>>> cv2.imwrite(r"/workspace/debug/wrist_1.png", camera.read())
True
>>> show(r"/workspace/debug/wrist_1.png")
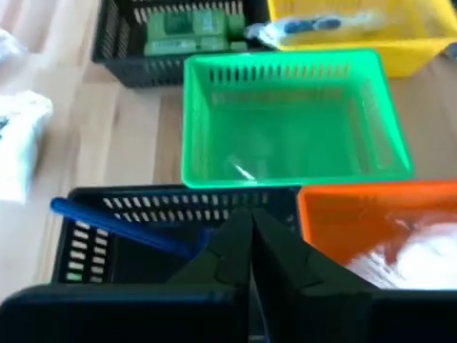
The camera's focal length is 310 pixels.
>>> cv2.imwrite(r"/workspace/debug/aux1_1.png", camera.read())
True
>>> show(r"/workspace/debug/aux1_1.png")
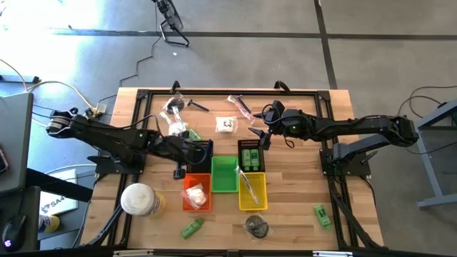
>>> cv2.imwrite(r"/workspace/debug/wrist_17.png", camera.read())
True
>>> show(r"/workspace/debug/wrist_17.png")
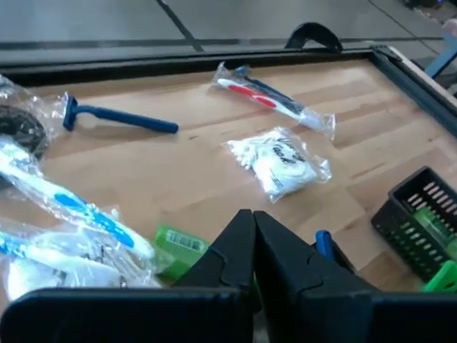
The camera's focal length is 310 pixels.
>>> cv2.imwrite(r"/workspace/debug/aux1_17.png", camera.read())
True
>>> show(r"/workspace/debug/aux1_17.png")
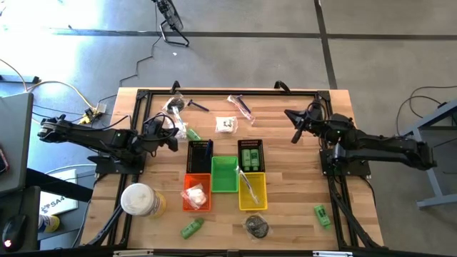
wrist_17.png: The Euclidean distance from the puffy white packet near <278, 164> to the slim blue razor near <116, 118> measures one hundred seventy-five millimetres.
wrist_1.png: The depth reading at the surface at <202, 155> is two hundred fifty millimetres.
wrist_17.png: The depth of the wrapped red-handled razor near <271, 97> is four hundred forty millimetres.
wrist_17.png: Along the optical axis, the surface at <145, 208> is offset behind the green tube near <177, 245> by thirty-seven millimetres.
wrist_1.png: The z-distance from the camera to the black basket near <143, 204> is two hundred seventeen millimetres.
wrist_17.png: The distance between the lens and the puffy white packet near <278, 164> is three hundred thirty-two millimetres.
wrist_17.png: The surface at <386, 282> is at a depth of three hundred twenty-two millimetres.
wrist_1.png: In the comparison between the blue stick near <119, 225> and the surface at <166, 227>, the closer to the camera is the blue stick near <119, 225>.
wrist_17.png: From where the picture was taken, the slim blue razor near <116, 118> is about three hundred twelve millimetres away.
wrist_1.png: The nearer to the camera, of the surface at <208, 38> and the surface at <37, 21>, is the surface at <208, 38>.
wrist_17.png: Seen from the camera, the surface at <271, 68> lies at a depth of five hundred fifteen millimetres.
